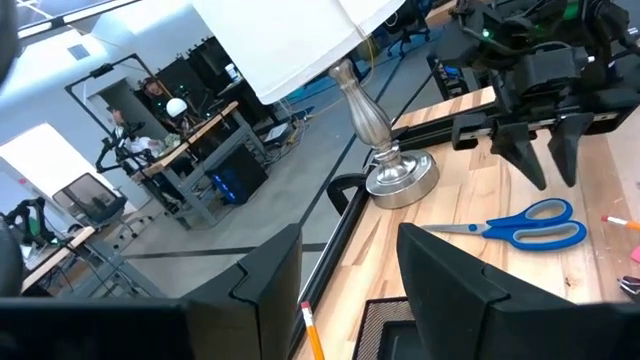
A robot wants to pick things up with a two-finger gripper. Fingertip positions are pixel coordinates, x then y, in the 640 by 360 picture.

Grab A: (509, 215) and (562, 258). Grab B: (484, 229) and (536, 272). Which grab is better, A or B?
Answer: A

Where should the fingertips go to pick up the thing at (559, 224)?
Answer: [[516, 210], [548, 262]]

